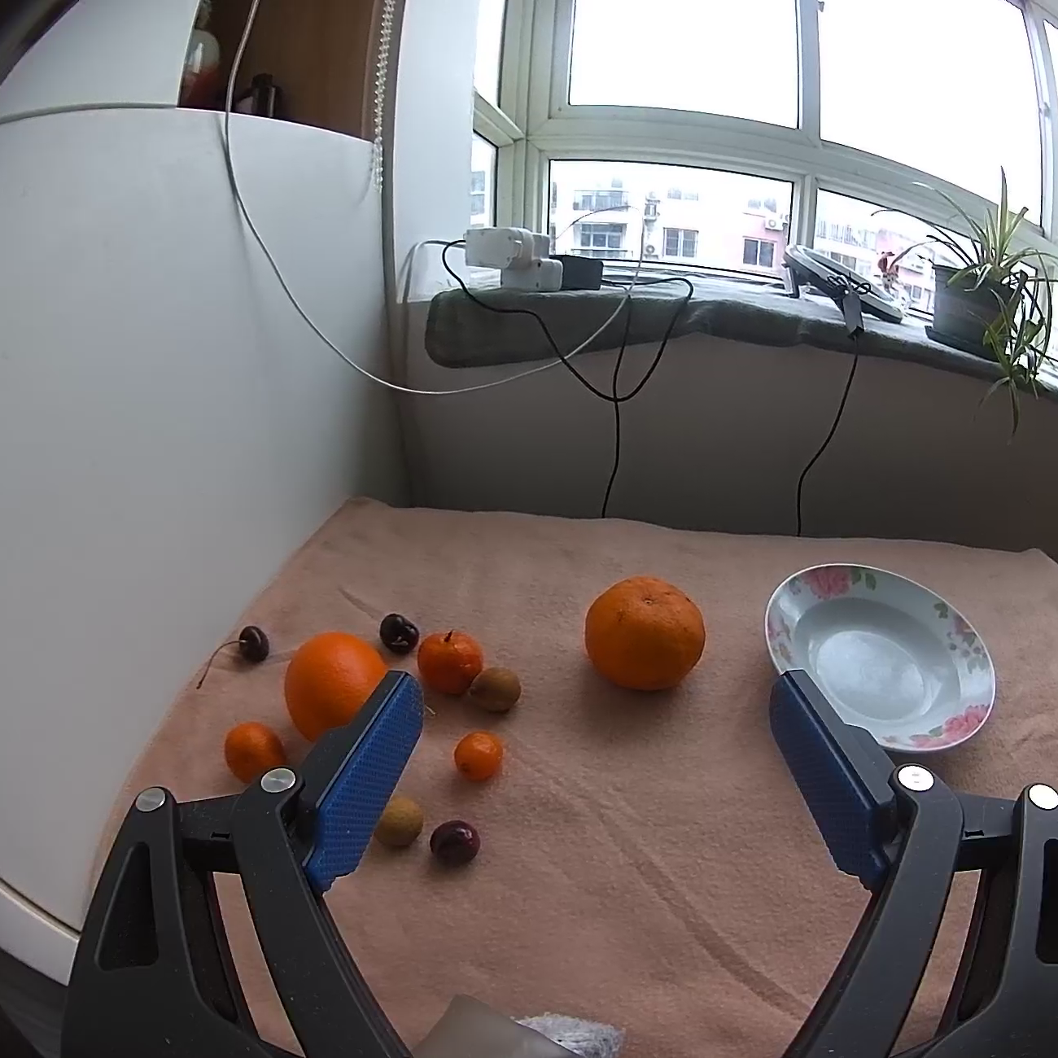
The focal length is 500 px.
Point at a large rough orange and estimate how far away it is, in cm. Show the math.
Location: (645, 633)
Edges: (583, 633), (706, 633)
Size in pixels = 706 - 583 = 123 px
Actual size ≈ 7.2 cm
Depth = focal length × actual size / size in pixels = 500 × 7.2 / 123 = 29.3 cm
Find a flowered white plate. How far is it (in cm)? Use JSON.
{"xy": [892, 652], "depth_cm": 31.8}
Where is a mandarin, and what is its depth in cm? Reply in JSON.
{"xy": [450, 662], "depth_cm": 27.9}
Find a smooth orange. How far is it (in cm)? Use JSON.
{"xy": [332, 682], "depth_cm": 22.5}
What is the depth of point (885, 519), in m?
0.58
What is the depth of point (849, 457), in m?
0.54
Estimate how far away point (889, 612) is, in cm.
33.8
